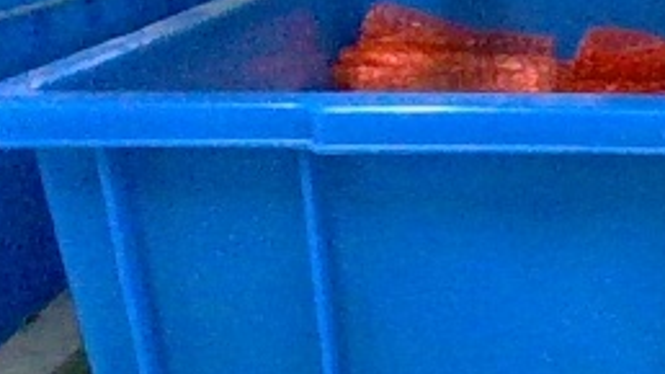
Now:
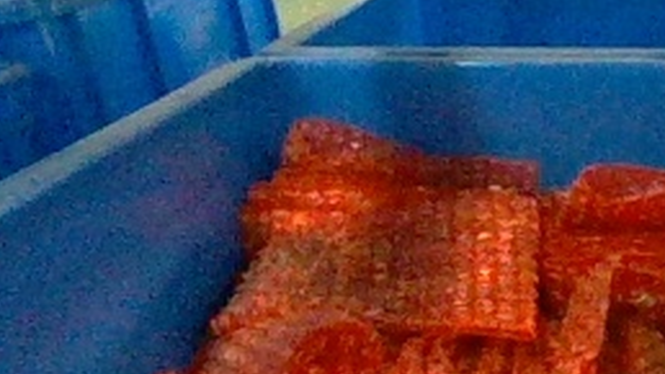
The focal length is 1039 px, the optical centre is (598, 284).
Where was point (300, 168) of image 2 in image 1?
[376, 38]
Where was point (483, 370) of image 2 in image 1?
hidden
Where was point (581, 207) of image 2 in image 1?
[586, 64]
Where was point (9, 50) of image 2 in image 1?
out of view
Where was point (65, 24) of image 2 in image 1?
out of view
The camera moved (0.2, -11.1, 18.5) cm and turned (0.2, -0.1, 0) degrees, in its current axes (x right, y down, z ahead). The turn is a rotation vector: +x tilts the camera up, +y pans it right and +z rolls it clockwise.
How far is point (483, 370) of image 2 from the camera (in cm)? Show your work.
Same point in image 1: hidden, so can't triangulate
Estimated depth ≈ 41.6 cm
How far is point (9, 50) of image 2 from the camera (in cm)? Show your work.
Same point in image 1: out of view, so can't triangulate
Estimated depth ≈ 63.6 cm
